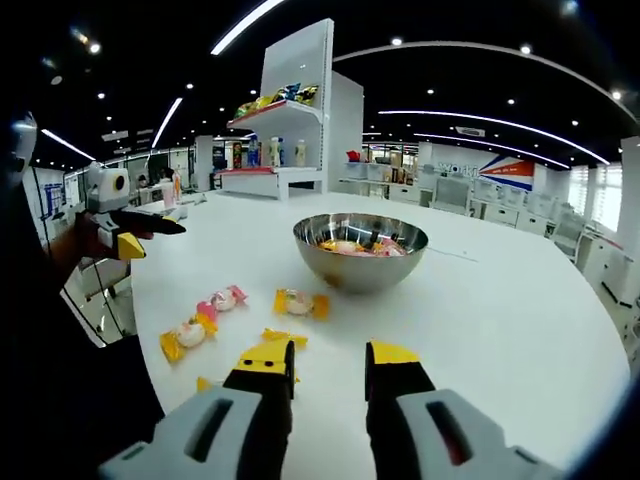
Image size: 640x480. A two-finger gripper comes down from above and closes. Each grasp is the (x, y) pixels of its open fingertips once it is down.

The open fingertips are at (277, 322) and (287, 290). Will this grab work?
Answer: Yes

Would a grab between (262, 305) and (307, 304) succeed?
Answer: No

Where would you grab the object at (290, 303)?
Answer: [[292, 324], [308, 288]]

